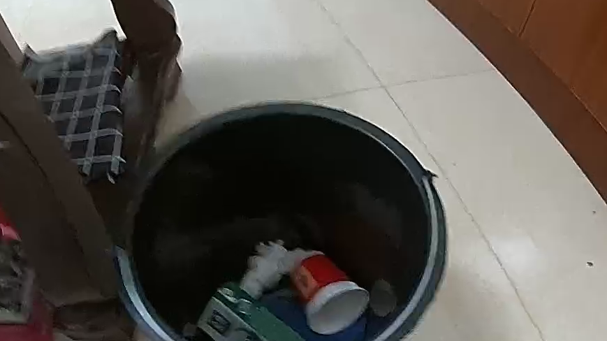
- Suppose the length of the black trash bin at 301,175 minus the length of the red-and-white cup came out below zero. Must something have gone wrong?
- yes
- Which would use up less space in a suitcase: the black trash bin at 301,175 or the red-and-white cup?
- the red-and-white cup
